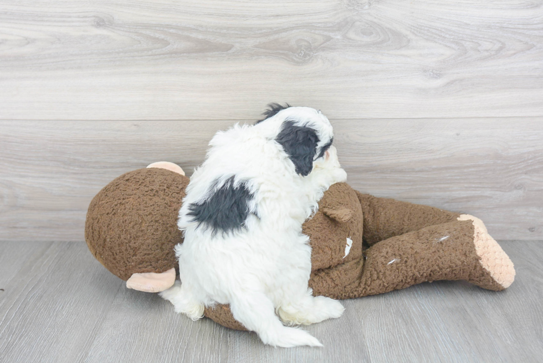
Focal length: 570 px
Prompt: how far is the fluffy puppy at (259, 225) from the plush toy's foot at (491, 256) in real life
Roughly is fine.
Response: About 34 centimeters.

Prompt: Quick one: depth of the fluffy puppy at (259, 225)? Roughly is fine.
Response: About 74 centimeters.

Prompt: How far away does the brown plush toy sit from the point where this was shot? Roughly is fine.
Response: About 82 centimeters.

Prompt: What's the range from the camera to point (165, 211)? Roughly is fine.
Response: About 83 centimeters.

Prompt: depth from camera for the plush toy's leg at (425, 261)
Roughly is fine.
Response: About 83 centimeters.

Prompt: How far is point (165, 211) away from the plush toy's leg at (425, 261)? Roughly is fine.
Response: About 38 centimeters.

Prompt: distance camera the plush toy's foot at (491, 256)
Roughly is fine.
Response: About 82 centimeters.

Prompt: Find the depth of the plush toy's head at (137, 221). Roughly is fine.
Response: About 82 centimeters.

